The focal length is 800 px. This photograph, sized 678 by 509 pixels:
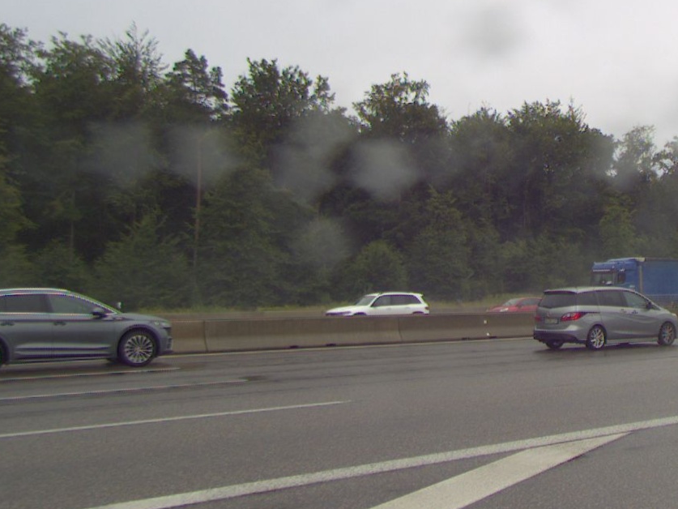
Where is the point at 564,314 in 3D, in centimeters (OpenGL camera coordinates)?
(553, -144, -1904)

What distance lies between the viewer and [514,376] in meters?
12.0

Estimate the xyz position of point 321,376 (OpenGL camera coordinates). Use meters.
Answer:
(-0.24, -1.91, -13.30)

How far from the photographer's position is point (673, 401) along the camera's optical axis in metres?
8.73

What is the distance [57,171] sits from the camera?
283 ft

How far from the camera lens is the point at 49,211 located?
278 ft

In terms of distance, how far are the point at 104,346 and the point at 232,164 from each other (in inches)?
2164

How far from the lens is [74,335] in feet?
57.0

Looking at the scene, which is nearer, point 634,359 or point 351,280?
point 634,359

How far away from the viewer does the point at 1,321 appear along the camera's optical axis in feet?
55.0

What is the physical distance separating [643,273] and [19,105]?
195 feet

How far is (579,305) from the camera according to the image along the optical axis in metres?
19.2

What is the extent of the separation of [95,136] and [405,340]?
2639 inches

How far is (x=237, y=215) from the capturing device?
7203 centimetres

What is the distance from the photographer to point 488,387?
437 inches

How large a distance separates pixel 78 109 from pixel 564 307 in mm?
74112

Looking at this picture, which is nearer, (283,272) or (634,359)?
(634,359)

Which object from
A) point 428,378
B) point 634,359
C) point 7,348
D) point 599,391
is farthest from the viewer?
point 7,348

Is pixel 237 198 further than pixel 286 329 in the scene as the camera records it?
Yes

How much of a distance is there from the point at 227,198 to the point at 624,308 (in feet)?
178

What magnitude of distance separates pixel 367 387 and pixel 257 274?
59412 mm

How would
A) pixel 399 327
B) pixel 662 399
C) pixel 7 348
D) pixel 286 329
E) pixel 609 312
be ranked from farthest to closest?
pixel 399 327, pixel 286 329, pixel 609 312, pixel 7 348, pixel 662 399

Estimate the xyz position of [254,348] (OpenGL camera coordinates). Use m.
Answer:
(-2.20, -2.46, -22.73)
